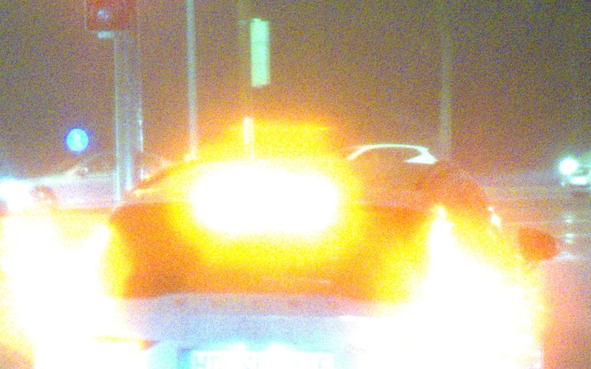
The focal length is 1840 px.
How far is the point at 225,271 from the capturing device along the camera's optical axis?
6379 millimetres

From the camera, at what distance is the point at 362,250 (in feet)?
19.7

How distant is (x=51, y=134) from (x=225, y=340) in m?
45.9

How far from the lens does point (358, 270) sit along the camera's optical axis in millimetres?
6308

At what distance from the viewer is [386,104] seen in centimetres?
6366

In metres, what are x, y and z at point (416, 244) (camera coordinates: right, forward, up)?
(0.40, 6.10, -0.20)

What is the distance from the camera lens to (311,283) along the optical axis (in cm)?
628

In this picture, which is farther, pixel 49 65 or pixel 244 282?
pixel 49 65

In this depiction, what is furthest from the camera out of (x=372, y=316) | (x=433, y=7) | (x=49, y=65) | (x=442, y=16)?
(x=49, y=65)

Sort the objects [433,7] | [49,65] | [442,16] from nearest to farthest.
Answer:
1. [442,16]
2. [433,7]
3. [49,65]

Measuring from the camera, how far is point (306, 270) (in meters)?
6.26

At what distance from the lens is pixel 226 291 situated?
619 cm

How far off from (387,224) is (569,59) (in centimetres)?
6032

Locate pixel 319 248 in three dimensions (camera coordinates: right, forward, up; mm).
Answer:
(79, 6057, -210)

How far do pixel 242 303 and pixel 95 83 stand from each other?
45433mm

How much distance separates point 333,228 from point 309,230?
88 mm

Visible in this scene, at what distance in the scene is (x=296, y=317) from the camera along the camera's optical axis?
5.96 metres

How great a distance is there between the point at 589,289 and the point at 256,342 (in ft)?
39.1

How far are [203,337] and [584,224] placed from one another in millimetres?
23610

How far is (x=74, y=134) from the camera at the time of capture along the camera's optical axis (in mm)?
51332

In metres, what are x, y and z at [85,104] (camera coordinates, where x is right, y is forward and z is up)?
(-5.85, 51.27, 2.21)

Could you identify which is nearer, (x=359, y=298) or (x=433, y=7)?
(x=359, y=298)

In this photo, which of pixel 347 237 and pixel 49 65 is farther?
pixel 49 65
